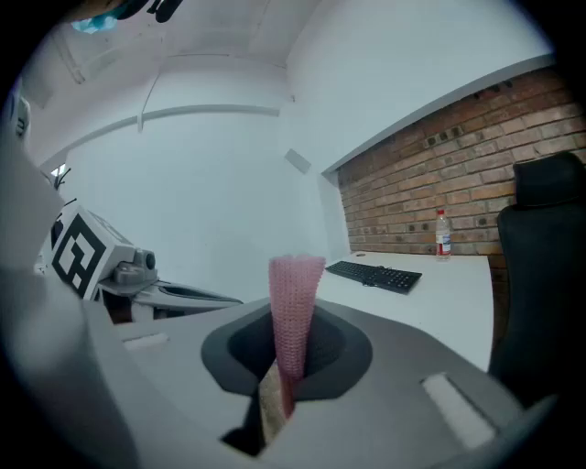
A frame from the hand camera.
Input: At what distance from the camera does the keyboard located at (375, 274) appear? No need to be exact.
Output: about 19 inches
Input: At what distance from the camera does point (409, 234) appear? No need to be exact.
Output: about 25 inches
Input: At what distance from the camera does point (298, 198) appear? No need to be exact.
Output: about 44 inches
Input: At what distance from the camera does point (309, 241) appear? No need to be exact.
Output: about 43 inches
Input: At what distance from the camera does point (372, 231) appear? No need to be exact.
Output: about 35 inches
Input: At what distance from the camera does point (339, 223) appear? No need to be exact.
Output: about 43 inches
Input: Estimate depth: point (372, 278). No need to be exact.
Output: about 18 inches
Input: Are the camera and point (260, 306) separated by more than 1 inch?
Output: yep
